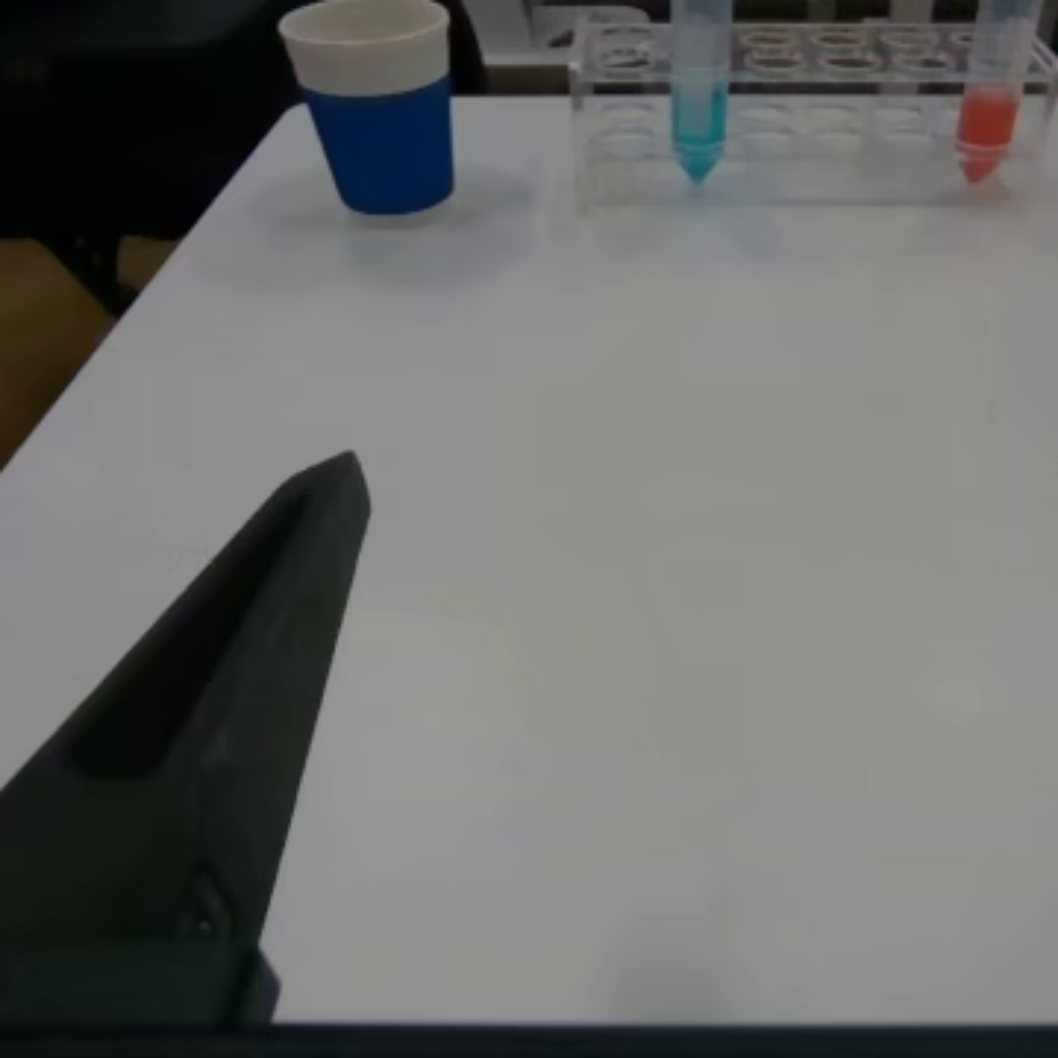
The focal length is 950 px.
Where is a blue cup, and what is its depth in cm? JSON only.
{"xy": [365, 45], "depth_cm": 41.2}
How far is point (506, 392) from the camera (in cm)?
37.9
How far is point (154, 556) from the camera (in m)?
0.314
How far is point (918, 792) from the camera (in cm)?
25.1
